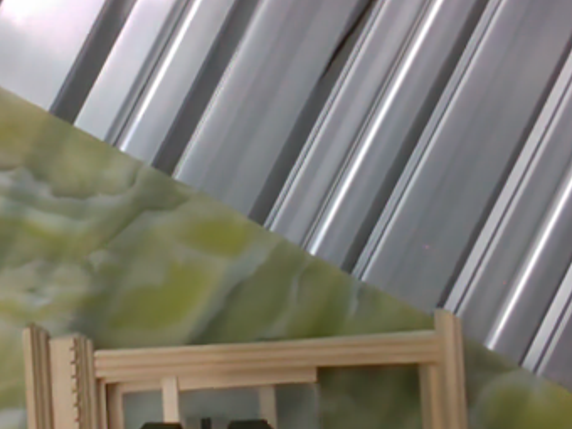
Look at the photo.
The spot at pixel [357, 49] sits 29 cm from the camera.
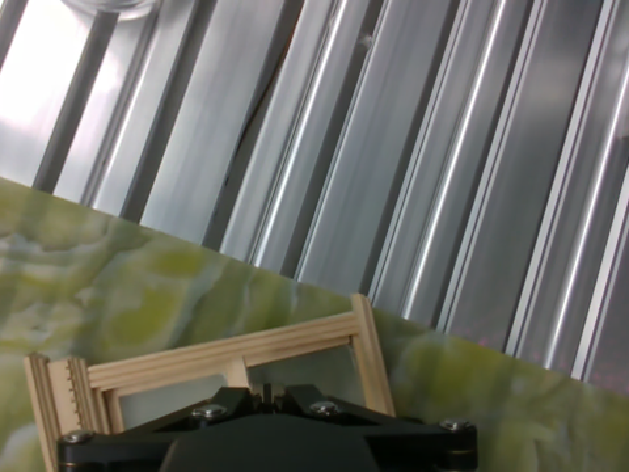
The spot at pixel [609, 338] sits 32 cm from the camera.
